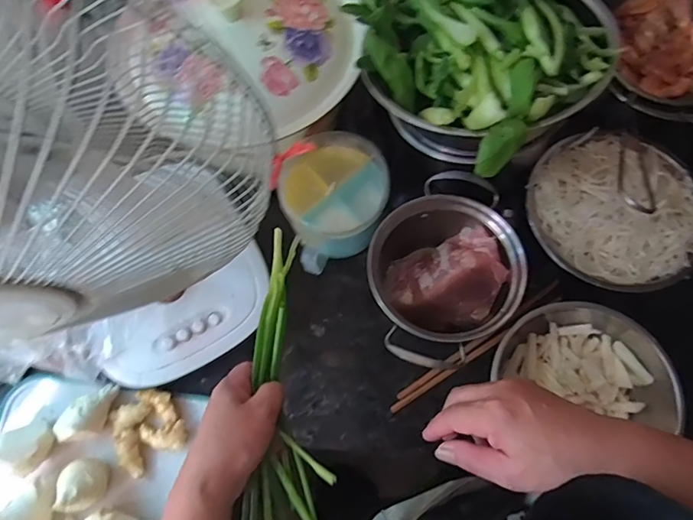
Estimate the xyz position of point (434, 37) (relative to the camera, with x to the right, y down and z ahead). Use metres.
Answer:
(0.081, -0.205, 0.427)

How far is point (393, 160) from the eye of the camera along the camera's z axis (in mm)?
657

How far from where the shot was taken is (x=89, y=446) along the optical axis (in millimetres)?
530

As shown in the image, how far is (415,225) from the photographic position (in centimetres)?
60.0

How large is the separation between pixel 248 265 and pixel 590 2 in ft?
1.437

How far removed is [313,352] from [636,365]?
34.5 centimetres

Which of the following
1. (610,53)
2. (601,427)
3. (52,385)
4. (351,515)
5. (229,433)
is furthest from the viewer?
(351,515)

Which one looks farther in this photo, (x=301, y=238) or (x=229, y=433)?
(x=301, y=238)

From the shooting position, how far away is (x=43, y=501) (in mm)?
481

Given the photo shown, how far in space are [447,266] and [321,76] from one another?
24.2 centimetres

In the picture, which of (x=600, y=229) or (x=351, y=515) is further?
(x=351, y=515)

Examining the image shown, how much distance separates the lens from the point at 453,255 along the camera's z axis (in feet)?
1.685

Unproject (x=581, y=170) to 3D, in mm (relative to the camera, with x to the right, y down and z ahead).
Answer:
(267, -101, 527)

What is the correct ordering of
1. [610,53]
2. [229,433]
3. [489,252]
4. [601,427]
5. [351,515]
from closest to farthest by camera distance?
[601,427] → [229,433] → [610,53] → [489,252] → [351,515]

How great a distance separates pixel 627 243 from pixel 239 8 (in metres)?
0.480

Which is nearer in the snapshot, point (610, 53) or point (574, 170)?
point (610, 53)

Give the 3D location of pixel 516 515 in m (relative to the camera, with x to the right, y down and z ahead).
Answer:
(0.153, 0.230, 0.418)

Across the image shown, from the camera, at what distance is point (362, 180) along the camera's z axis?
52.6 centimetres

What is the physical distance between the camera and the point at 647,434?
0.320 metres

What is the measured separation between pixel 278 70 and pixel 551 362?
42.8 cm

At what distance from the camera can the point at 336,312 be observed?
0.555 m

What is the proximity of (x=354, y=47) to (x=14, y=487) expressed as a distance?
60.4 cm

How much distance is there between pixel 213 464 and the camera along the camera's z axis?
0.337 metres
